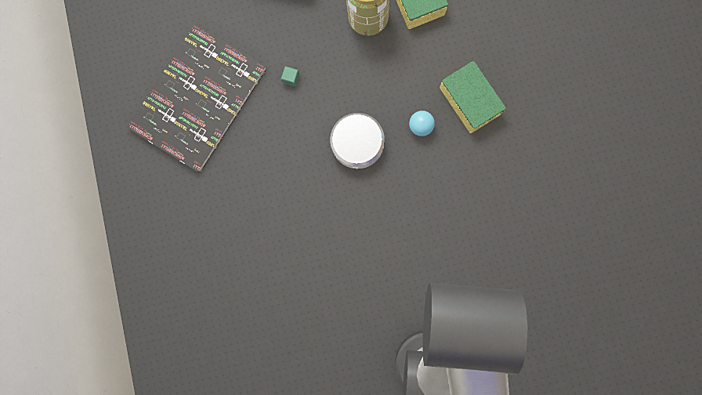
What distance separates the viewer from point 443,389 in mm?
627

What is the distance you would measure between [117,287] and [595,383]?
0.76 meters

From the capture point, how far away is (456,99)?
87.4 cm

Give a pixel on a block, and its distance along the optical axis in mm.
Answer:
[290,76], 906 mm

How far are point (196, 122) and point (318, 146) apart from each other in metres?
0.20

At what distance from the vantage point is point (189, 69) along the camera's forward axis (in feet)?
3.03

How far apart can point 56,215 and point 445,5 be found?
72.2 centimetres

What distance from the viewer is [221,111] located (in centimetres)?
91.5

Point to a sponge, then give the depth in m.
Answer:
[472,96], 0.874 m

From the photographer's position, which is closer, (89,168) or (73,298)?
(73,298)

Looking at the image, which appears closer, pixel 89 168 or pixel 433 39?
pixel 433 39

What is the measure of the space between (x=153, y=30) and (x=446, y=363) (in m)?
0.75

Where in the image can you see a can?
(357,140)

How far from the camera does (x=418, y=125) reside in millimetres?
874

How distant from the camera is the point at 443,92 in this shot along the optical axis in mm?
912

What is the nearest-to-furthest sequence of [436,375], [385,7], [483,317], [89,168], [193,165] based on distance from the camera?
[483,317]
[436,375]
[385,7]
[193,165]
[89,168]

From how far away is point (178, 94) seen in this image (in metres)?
0.92

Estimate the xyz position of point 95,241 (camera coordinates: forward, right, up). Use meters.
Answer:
(1.047, -0.476, -0.082)

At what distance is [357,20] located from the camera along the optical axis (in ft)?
2.87

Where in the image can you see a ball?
[421, 123]

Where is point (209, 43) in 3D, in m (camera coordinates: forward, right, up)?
(0.927, -0.233, 0.254)
